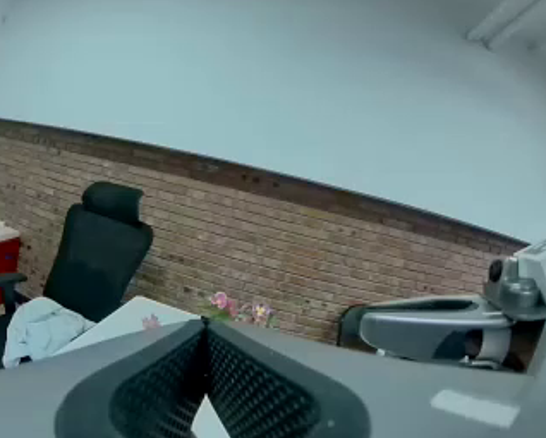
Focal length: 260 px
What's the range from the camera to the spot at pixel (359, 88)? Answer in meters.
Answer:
1.436 m
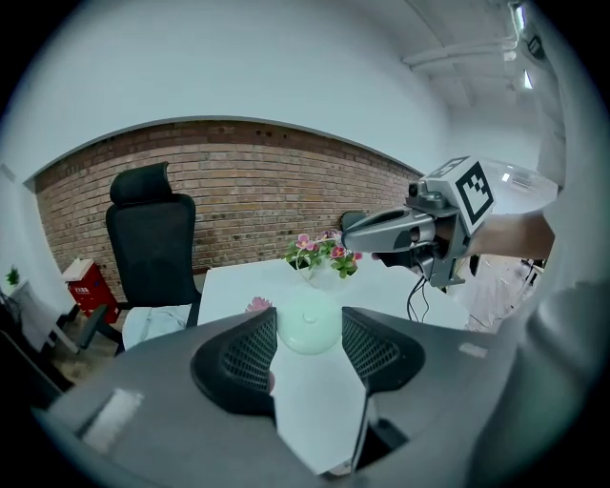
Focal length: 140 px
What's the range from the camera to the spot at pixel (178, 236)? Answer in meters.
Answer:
0.490 m
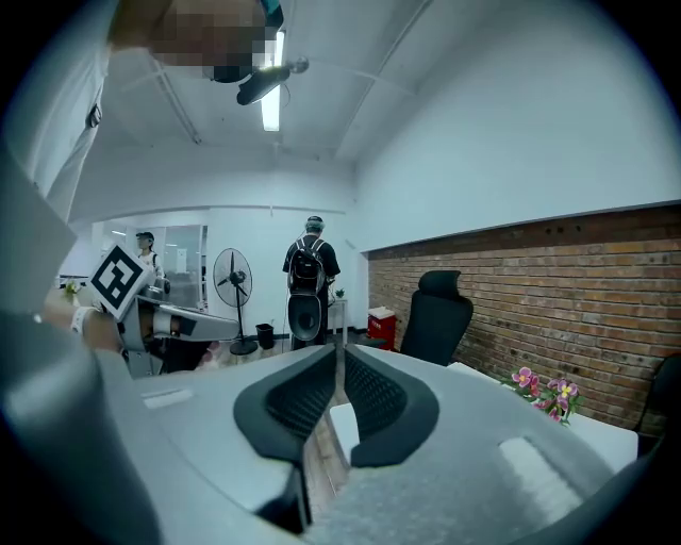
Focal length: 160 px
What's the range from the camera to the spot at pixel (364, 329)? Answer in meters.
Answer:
2.670 m
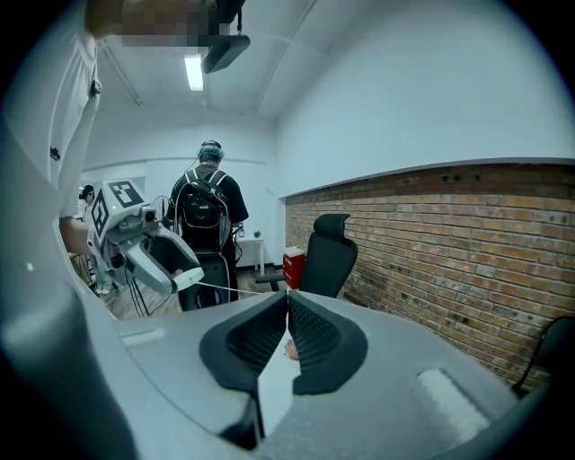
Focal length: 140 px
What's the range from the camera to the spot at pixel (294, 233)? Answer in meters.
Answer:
2.253 m
